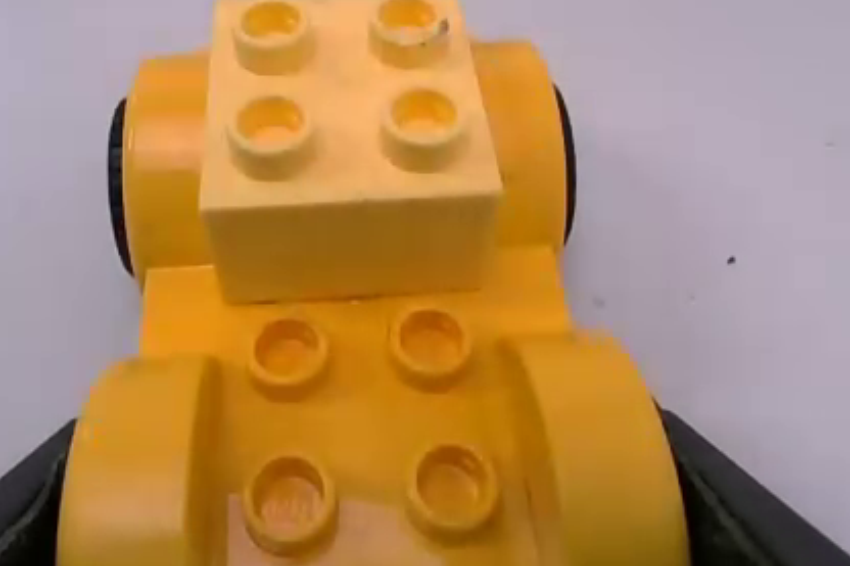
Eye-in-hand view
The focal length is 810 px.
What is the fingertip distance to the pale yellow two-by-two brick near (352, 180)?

Approx. 0.036 metres.

